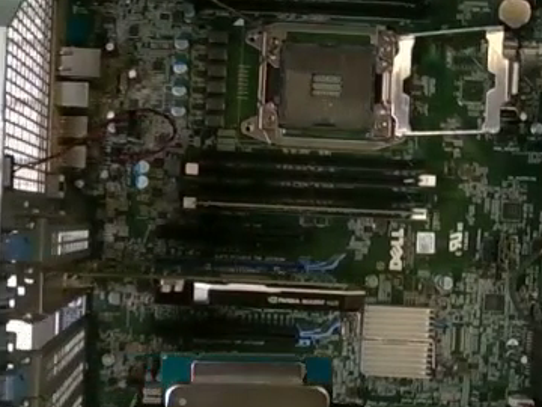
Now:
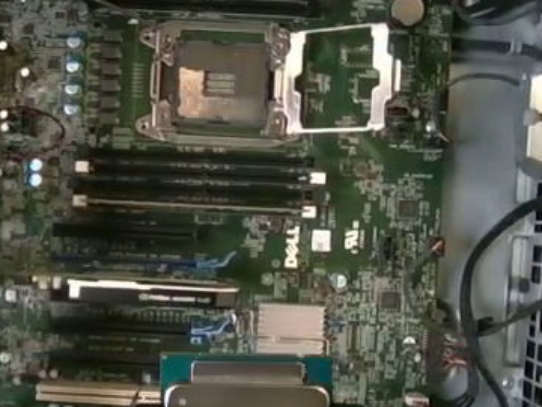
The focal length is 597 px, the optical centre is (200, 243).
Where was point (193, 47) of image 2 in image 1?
[299, 49]
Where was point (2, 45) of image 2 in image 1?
[109, 47]
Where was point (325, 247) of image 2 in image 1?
[430, 250]
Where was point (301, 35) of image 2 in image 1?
[410, 38]
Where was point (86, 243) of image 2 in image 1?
[190, 245]
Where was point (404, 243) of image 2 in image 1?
[508, 245]
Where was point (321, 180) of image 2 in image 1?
[431, 182]
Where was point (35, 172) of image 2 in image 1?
[142, 174]
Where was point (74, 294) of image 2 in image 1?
[200, 297]
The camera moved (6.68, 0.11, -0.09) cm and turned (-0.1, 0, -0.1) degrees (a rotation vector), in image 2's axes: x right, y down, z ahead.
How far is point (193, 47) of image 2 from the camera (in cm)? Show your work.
In image 1: (299, 49)
Lens distortion: small
With the camera's turn undone = (299, 49) rotated by (0.1, 0, 0.1) degrees = (299, 48)
Parallax in x = 299 − 193 = 106 px
Pixels from centre = 299 − 200 = 99 px
Depth = (focal length × move right − pixels from centre × move ahead) ÷ parallax = (597 × 6.68 − 99 × (-0.09)) ÷ 106 = (3987.96 − (-8.91)) ÷ 106 = 3996.87 ÷ 106 = 37.7 cm
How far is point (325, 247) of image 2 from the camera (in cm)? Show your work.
In image 1: (430, 250)
Lens distortion: small
With the camera's turn undone = (430, 250) rotated by (0.1, 0, 0.1) degrees = (430, 249)
Parallax in x = 430 − 325 = 105 px
Pixels from centre = 430 − 200 = 230 px
Depth = (focal length × move right − pixels from centre × move ahead) ÷ parallax = (597 × 6.68 − 230 × (-0.09)) ÷ 105 = (3987.96 − (-20.7)) ÷ 105 = 4008.66 ÷ 105 = 38.2 cm
